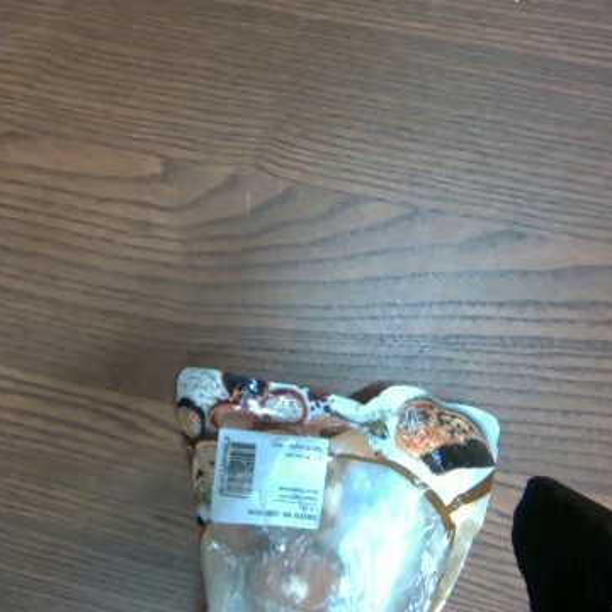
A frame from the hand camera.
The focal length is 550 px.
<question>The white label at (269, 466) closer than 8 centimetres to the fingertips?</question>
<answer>No.</answer>
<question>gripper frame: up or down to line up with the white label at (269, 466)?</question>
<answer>Down.</answer>
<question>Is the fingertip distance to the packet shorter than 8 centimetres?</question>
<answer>No.</answer>
